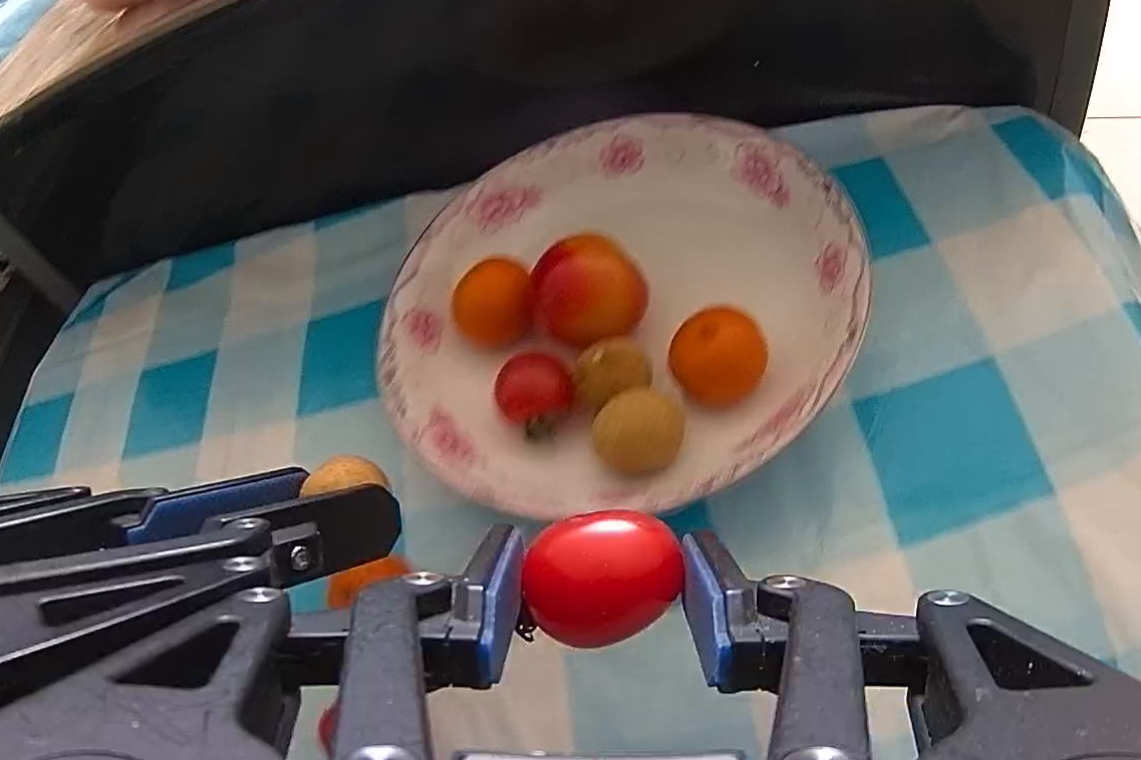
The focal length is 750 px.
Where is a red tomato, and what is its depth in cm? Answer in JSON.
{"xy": [604, 581], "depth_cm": 12.9}
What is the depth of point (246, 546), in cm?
11.4
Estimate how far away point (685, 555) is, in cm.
13.1
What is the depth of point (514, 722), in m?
0.221
